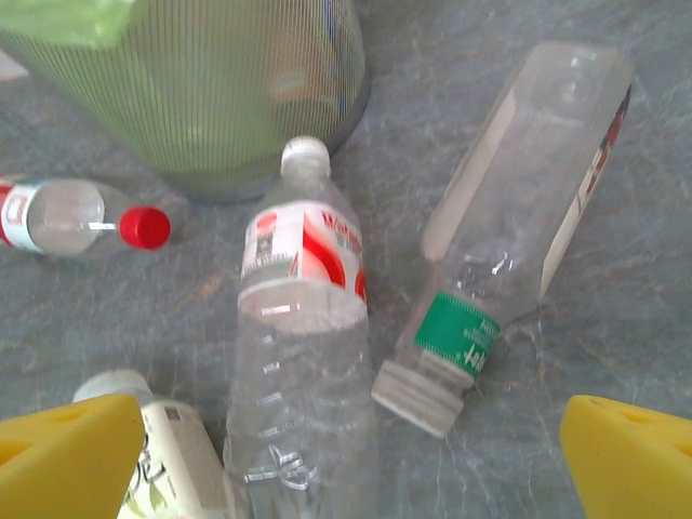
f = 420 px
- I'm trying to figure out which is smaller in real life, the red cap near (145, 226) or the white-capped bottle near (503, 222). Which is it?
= red cap
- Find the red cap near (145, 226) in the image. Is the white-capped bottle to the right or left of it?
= right
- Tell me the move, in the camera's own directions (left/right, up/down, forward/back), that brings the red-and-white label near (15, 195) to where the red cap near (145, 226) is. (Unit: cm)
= 12.1 right, then 2.7 down, then 3.5 back
